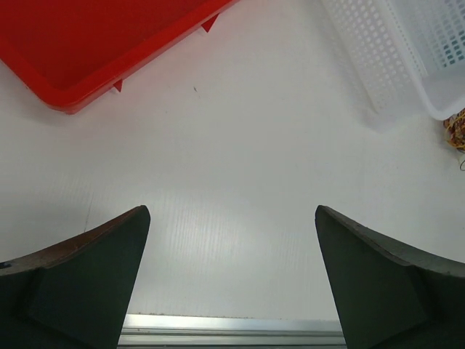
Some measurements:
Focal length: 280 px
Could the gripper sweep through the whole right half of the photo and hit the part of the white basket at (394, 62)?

Yes

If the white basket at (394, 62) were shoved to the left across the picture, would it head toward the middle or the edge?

The middle

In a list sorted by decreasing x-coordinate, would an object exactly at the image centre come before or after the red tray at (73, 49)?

Before

